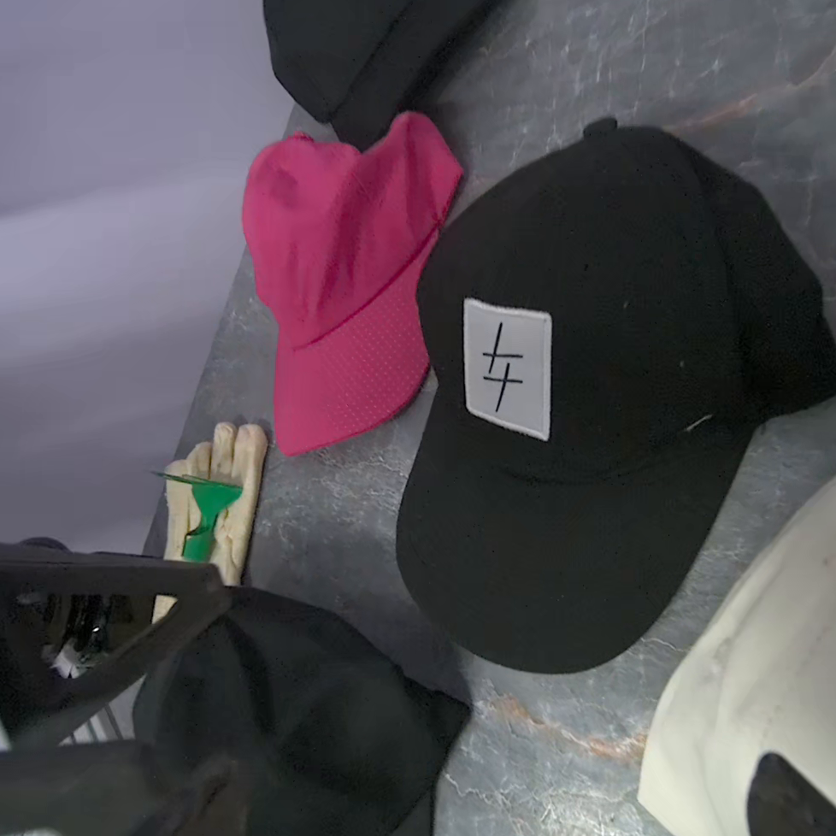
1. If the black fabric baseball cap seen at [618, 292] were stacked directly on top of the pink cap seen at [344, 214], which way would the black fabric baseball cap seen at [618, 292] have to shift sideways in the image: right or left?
Left
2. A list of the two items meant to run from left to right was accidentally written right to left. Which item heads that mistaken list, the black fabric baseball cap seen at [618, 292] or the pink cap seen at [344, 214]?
The black fabric baseball cap
